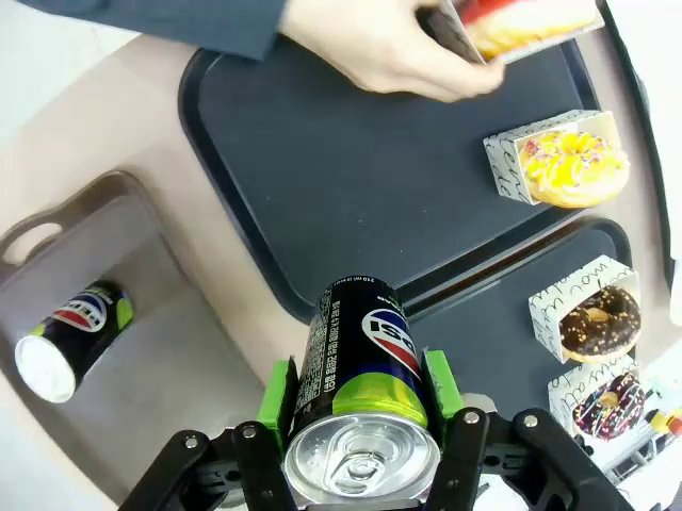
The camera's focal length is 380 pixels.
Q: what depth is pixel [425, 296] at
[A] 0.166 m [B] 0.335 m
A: B
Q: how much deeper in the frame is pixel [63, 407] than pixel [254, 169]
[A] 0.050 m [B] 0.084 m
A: A
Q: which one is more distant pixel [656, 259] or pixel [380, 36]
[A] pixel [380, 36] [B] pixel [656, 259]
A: B
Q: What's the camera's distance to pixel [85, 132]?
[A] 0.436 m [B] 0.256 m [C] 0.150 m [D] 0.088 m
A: B
